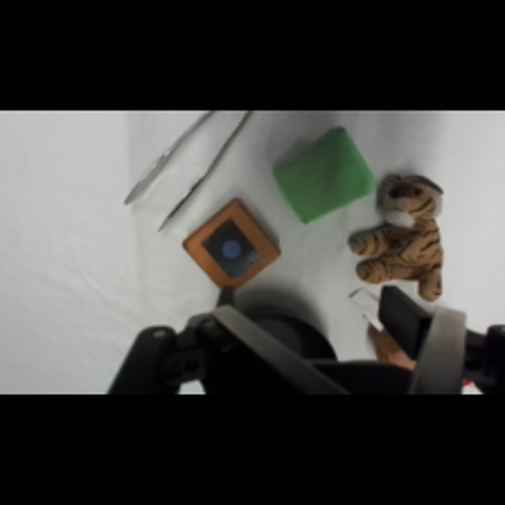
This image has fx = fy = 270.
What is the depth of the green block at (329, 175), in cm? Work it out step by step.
Actual span ~ 9.3 cm
Endpoints: (289, 203), (360, 155)
Span in pixels = sqrt((360 - 289)**2 + (203 - 155)**2) = 86 px
Distance = focal length * actual span / span in pixels = 270 * 9.3 / 86 = 29.2 cm
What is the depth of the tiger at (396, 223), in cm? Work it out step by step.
Actual span ~ 12.2 cm
Endpoints: (396, 176), (396, 278)
Span in pixels = 278 - 176 = 102 px
Distance = focal length * actual span / span in pixels = 270 * 12.2 / 102 = 32.3 cm
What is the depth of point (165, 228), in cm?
36.3
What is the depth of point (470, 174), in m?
0.34
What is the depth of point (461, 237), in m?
0.36
